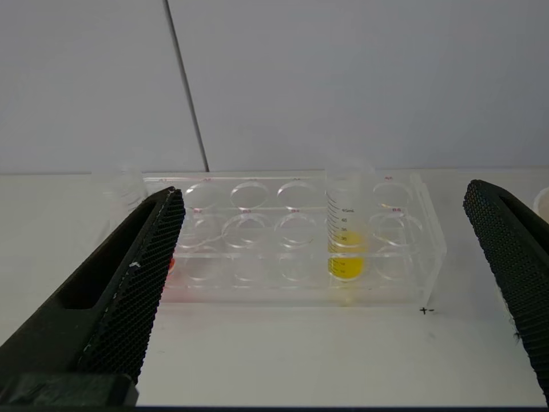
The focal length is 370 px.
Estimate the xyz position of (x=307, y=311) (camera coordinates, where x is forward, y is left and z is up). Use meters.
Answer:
(0.295, -0.027, -0.084)

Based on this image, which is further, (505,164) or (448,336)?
(505,164)

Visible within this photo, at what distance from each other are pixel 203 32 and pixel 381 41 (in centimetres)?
15.4

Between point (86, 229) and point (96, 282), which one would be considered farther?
point (86, 229)

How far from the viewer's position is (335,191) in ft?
0.741

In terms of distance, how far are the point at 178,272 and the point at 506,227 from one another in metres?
0.269

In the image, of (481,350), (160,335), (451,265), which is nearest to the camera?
(481,350)

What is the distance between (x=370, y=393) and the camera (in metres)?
0.246

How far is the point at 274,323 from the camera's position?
0.949ft

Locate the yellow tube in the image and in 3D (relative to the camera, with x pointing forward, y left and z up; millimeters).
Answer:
(347, 240), at (246, -49, -23)

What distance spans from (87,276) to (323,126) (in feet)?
1.065

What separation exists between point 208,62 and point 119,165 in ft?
0.570

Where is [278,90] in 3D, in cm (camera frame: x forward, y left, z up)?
(35.9, -0.4, 11.1)

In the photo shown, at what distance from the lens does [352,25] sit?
31.3 cm

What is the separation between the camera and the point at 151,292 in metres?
0.099

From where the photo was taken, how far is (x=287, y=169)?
1.396 ft

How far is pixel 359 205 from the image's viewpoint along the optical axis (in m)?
0.226

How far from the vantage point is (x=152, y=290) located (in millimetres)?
100
